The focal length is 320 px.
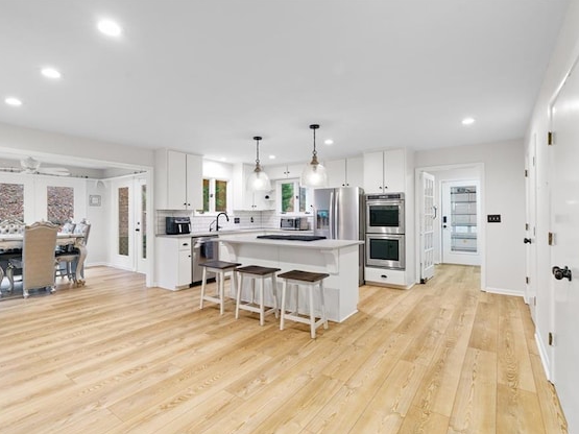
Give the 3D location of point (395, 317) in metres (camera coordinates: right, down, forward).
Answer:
(1.23, 1.17, 3.76)

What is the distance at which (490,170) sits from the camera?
5.03m

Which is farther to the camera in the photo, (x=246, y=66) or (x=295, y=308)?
(x=295, y=308)

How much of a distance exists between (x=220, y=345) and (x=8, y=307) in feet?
10.6

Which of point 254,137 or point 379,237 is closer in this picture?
point 254,137

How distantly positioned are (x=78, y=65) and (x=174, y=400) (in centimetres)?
247

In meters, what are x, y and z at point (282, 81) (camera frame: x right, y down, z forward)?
(-0.07, -1.13, 2.66)

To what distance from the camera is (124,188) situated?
704 cm

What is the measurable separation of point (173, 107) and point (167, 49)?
1.20m

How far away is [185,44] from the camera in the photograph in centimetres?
205

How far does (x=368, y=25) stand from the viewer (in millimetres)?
1901

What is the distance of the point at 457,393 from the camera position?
7.14ft

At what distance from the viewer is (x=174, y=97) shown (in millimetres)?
2964

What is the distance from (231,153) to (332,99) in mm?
3013

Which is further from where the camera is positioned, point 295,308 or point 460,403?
point 295,308

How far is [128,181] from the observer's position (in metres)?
6.87

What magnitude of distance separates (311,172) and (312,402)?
235cm

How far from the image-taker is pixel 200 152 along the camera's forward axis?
219 inches

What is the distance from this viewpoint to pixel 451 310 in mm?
4073

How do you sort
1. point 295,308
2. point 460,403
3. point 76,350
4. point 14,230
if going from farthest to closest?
point 14,230 → point 295,308 → point 76,350 → point 460,403

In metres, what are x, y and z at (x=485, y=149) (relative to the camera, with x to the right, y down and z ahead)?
(3.02, -1.04, 5.07)

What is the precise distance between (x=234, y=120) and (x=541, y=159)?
3.00m

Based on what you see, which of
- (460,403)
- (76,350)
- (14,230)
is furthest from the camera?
(14,230)
